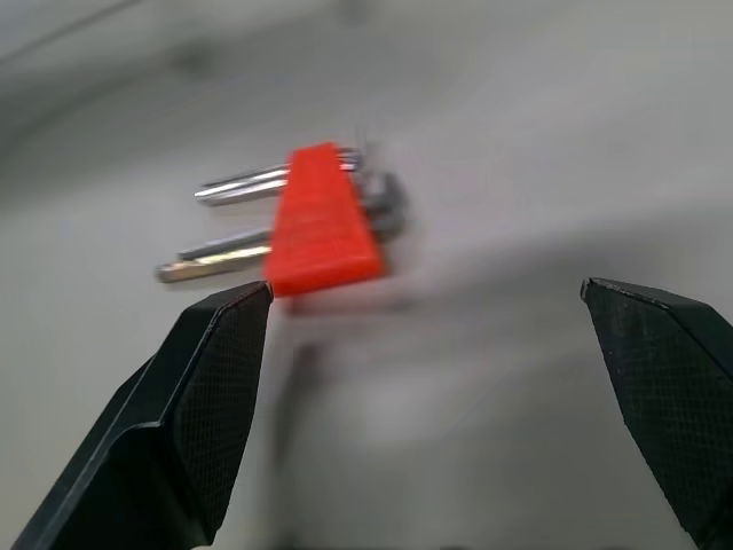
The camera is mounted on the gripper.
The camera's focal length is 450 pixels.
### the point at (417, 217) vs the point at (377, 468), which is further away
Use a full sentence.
Of the two, the point at (417, 217) and the point at (377, 468), the farther is the point at (417, 217).

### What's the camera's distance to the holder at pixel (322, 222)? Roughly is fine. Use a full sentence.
The holder at pixel (322, 222) sits 12 centimetres from the camera.

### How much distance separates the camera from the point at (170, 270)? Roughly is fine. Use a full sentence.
Seen from the camera, the point at (170, 270) lies at a depth of 12 centimetres.

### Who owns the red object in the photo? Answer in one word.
Unknown

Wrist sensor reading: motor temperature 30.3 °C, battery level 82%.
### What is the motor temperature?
30.3 °C

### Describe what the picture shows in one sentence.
A red holder with several metal hex keys lies on a pale grey surface, with two black gripper fingers in the foreground.

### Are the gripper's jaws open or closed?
They are open

